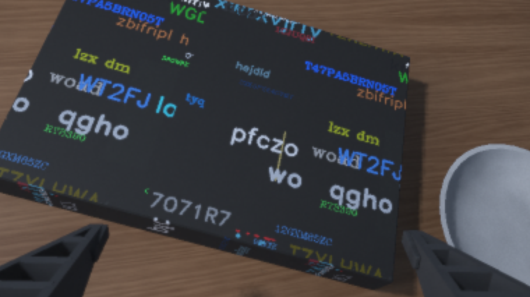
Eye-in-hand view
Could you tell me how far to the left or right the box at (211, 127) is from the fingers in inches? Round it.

1 inch to the left.

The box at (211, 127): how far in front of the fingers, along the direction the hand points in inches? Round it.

4 inches.

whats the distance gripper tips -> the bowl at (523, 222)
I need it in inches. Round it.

8 inches.

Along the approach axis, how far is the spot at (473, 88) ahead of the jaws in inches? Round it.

7 inches.

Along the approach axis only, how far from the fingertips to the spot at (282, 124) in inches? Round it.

4 inches.

